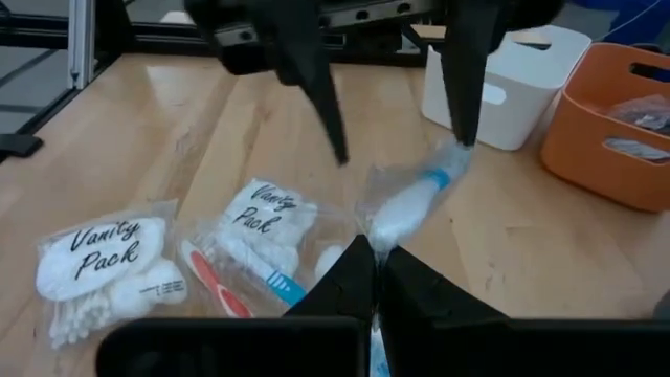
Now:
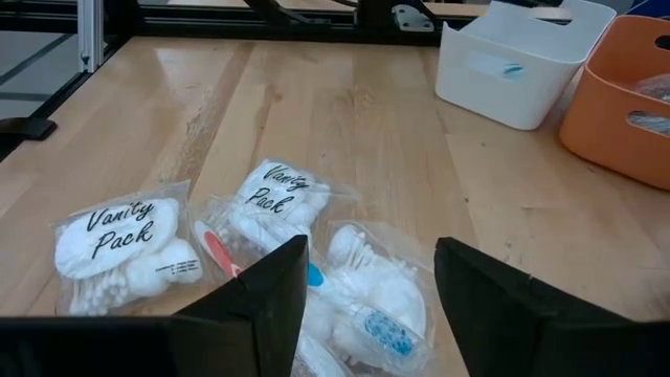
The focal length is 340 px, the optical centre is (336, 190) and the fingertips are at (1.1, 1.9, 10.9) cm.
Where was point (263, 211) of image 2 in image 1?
[250, 230]
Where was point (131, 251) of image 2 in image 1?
[115, 272]
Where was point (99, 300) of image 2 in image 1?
[81, 322]
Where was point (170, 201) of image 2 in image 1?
[156, 220]
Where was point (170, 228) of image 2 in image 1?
[156, 248]
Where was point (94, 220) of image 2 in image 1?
[79, 240]
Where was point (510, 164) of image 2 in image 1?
[493, 184]
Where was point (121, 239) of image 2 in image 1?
[106, 259]
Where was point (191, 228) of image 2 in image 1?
[177, 248]
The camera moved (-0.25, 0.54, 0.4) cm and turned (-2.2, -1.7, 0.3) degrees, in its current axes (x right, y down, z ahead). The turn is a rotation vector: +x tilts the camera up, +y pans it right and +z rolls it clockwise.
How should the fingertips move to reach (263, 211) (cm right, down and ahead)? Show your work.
In image 1: (250, 230)
Lens distortion: small
Corrected for the turn = (250, 230) rotated by (2.2, 1.7, -0.3) degrees = (261, 217)
Disparity in y = 217 - 211 = 6 px, too small to triangulate
Depth by eye ≈ 24.6 cm
Right of the camera = (x - centre x) × depth / focal length = (263 - 336) × 24.6 / 340 = -5.3 cm
Down from the camera = (y - centre y) × depth / focal length = (211 - 190) × 24.6 / 340 = 1.5 cm
From the fingertips = (right, down, depth) - fingertips = (-5.3, 1.5, 24.6) - (1.1, 1.9, 10.9) = (-6.4, -0.4, 13.7) cm
Would closing now pinch that exact spot? no
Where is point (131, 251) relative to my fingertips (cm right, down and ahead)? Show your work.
In image 1: (115, 272)
Lens distortion: small
Corrected for the turn = (115, 272) rotated by (2.2, 1.7, -0.3) degrees = (131, 258)
Disparity in y = 258 - 251 = 7 px, too small to triangulate
Depth by eye ≈ 21.4 cm
Right of the camera ≈ -13.1 cm
Down from the camera ≈ 3.9 cm
From the fingertips = (right, down, depth) - fingertips = (-13.1, 3.9, 21.4) - (1.1, 1.9, 10.9) = (-14.2, 2.0, 10.5) cm
Would closing now pinch that exact spot? no
